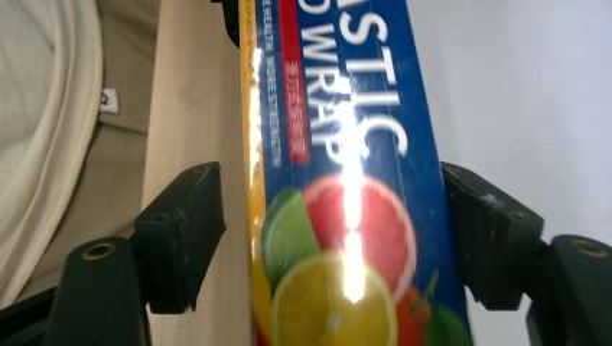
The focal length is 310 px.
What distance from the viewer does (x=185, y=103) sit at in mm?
214

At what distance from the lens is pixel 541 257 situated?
0.212ft

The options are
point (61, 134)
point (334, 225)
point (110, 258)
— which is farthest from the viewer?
point (61, 134)

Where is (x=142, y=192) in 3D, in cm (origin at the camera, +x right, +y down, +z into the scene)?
(-10.8, 1.3, 20.8)

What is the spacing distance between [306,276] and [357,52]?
0.224 feet

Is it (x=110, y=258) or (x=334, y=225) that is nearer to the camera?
(x=110, y=258)

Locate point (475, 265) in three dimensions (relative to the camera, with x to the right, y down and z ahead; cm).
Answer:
(4.0, 2.2, 7.4)

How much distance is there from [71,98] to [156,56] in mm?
61

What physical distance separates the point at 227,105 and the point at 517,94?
0.19m

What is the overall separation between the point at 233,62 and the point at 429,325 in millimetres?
203

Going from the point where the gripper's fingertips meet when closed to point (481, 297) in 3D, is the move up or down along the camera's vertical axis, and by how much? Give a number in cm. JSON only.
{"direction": "down", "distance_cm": 2.2}

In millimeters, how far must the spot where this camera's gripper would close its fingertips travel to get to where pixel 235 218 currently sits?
102

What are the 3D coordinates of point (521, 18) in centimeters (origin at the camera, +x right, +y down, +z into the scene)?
(15.0, -10.7, 21.6)

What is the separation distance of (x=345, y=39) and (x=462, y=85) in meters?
0.14

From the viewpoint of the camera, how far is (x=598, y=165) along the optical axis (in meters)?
0.19

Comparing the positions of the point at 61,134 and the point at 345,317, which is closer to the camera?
the point at 345,317

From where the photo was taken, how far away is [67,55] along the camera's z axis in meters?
0.20

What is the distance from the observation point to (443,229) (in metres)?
0.07

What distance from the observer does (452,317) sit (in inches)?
2.69

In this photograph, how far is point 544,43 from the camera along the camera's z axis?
0.21 meters

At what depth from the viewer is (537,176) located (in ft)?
0.61

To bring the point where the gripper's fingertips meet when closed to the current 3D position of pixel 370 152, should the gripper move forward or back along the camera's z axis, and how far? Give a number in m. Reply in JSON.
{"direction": "back", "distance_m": 0.023}

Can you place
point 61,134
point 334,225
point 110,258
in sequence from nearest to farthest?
point 110,258 → point 334,225 → point 61,134

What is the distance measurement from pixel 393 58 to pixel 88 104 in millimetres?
192

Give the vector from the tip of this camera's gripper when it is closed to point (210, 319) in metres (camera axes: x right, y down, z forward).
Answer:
(-0.065, 0.079, 0.070)

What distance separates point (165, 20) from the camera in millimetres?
226

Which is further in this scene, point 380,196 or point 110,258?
point 380,196
